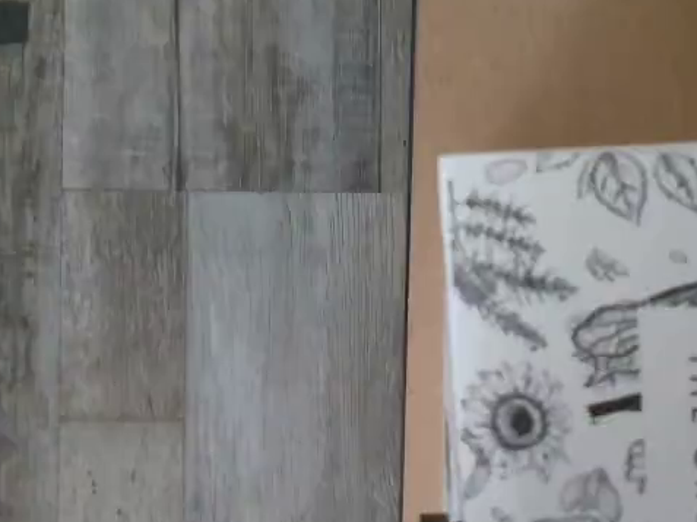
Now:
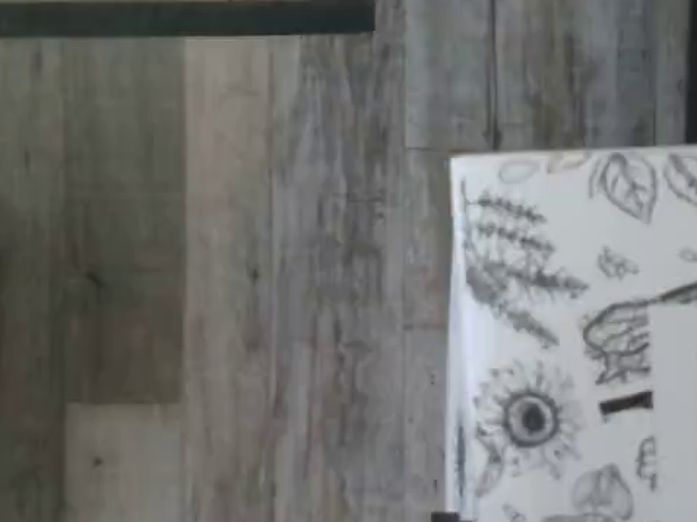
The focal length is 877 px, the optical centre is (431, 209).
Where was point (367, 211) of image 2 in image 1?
[15, 269]
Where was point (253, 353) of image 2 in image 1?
out of view
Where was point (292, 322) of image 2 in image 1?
out of view
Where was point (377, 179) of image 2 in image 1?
[28, 228]
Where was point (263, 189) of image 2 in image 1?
out of view
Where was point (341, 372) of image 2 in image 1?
out of view
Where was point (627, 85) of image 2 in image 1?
[346, 109]
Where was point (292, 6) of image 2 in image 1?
out of view
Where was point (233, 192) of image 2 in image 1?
out of view
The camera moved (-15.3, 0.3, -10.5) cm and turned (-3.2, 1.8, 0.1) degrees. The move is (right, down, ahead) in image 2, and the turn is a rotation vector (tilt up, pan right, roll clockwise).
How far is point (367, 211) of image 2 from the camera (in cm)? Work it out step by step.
In image 1: (15, 269)
Lens distortion: small
Corrected for the turn = (15, 269) rotated by (3.2, -1.8, -0.1) degrees = (-18, 221)
Parallax in x = -18 - 367 = -385 px
Pixels from centre = -18 - 431 = -449 px
Depth = (focal length · move right - pixels from centre · move ahead) / parallax = (877 · (-15.3) - (-449) · (-10.5)) / (-385) = (-13418.1 - 4714.5) / (-385) = -18132.6 / (-385) = 47.1 cm
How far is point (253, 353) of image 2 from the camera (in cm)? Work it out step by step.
In image 1: out of view, so can't triangulate
Estimated depth ≈ 47.9 cm
